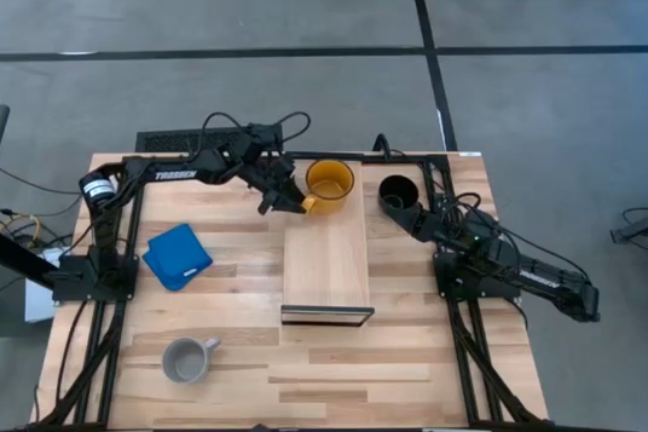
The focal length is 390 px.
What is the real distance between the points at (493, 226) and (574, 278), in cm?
22.9
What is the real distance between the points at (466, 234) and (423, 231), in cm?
9.1
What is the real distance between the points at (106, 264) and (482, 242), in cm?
84.4
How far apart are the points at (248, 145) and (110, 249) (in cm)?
39.3
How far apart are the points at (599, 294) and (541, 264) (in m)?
0.17
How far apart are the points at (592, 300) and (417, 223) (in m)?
0.43
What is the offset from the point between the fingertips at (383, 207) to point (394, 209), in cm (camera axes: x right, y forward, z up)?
2.0, -1.7, -0.6
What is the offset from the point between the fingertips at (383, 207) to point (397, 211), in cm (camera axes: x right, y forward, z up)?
2.5, -1.9, -0.9
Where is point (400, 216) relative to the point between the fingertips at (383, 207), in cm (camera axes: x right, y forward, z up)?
3.3, -2.1, -2.0
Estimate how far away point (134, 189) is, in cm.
73.5
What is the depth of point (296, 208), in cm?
90.4
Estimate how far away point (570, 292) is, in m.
0.82
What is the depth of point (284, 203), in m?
0.90
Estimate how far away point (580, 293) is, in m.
0.81
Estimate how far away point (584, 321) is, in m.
0.86
